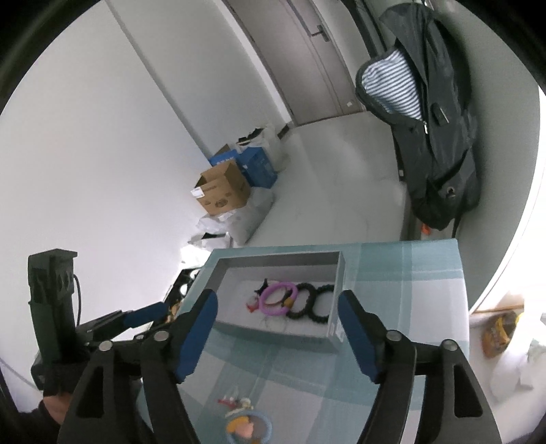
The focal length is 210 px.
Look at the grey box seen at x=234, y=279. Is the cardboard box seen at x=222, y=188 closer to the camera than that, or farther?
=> Farther.
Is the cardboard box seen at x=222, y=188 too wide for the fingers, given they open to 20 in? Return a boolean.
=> False
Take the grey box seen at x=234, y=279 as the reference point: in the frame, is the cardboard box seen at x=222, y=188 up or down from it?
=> Up.
